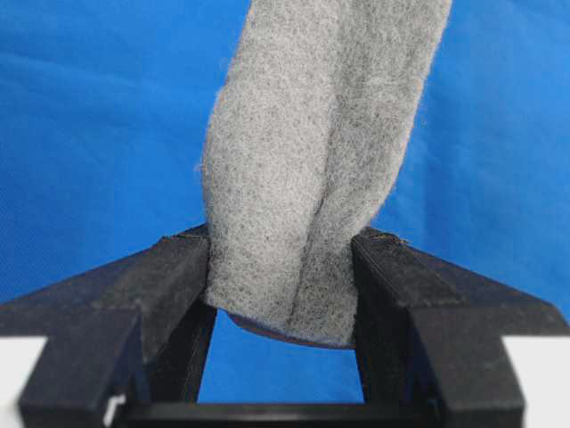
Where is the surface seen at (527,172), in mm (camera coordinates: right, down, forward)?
(139, -21, 312)

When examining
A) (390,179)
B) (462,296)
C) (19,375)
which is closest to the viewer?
(19,375)

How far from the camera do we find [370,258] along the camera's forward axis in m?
0.119

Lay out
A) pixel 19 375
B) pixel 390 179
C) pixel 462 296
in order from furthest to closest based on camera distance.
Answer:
pixel 390 179, pixel 462 296, pixel 19 375

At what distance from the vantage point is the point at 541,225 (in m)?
0.303

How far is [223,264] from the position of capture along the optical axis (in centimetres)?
11.9

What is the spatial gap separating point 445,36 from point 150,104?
0.176 meters

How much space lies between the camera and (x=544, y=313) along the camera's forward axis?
82 mm

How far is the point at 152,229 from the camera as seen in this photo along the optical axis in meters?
0.275

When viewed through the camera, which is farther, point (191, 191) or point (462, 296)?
point (191, 191)

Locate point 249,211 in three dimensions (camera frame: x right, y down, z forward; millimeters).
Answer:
(-5, 0, 116)

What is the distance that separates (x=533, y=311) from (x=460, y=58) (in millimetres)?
275

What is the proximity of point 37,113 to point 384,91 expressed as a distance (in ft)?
0.723

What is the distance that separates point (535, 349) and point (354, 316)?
0.064 meters

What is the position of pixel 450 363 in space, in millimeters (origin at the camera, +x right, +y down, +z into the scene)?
(22, 20, 73)

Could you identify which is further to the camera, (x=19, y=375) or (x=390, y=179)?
(x=390, y=179)

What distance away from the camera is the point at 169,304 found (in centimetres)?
10.2

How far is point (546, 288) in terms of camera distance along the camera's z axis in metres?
0.293

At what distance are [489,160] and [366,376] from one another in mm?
218

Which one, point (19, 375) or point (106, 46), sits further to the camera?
point (106, 46)

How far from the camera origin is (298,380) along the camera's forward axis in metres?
0.264

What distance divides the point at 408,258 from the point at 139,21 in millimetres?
243

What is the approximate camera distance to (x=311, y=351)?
10.56 inches
